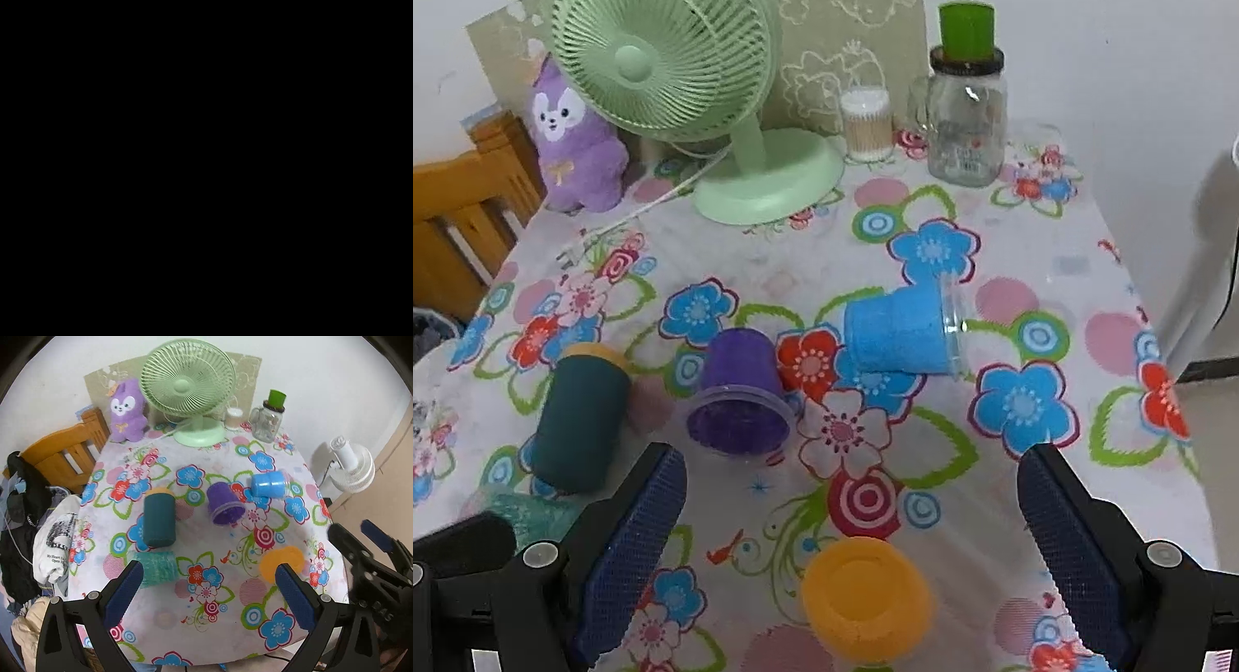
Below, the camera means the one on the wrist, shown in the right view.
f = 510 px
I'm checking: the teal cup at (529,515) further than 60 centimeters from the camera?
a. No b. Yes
a
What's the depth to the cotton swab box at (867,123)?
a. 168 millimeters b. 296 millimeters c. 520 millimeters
c
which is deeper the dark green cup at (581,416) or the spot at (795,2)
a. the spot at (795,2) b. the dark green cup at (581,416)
a
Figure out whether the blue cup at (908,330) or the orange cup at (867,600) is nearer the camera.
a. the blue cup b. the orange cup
b
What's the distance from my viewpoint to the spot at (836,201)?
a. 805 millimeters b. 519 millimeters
b
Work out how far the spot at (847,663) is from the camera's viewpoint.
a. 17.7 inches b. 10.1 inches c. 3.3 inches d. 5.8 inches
b
